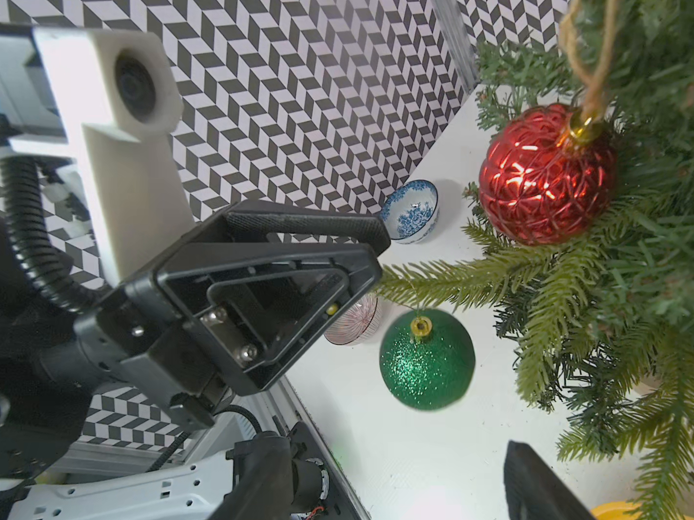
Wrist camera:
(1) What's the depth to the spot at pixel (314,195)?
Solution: approx. 703 millimetres
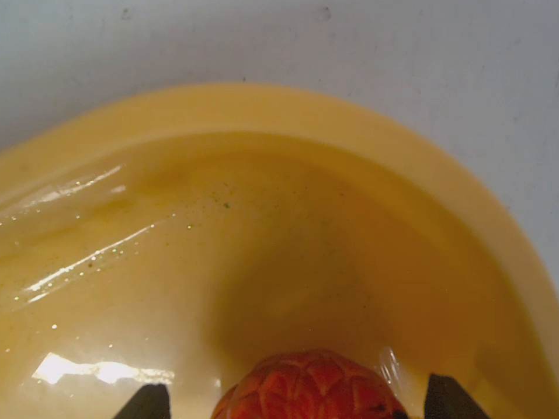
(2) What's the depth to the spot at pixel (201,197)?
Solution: approx. 109 millimetres
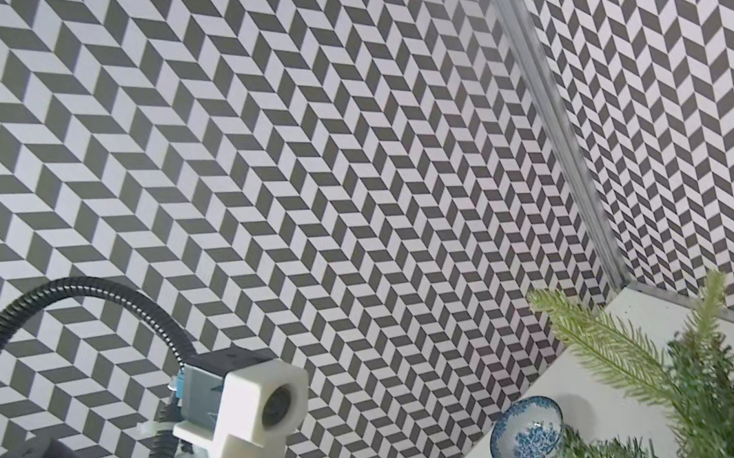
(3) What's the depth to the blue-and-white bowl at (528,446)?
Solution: approx. 660 millimetres
